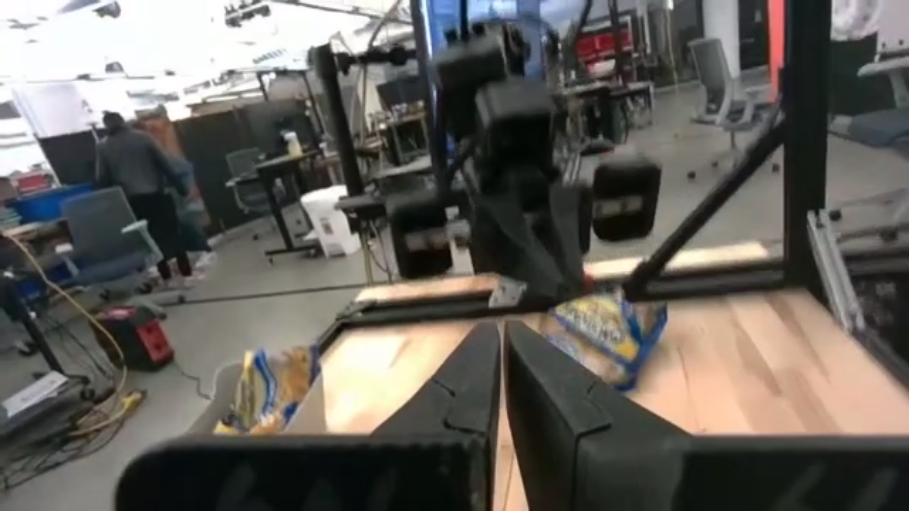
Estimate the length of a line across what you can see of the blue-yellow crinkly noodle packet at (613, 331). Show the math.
Physical size ≈ 12.1 cm
Opposite edges: (561, 304), (650, 351)
Size in pixels = √((650 − 561)² + (351 − 304)²) = 101 px
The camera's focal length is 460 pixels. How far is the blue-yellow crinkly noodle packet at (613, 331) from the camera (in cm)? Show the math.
Distance from the camera = focal length × physical size / size in pixels = 460 × 12.1 / 101 = 55.1 cm
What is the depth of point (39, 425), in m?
2.476
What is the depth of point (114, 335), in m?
2.862
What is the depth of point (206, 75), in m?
4.676
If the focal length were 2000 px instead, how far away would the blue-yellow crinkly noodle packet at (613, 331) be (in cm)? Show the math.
Distance from the camera = focal length × physical size / size in pixels = 2000 × 12.1 / 101 = 239.6 cm
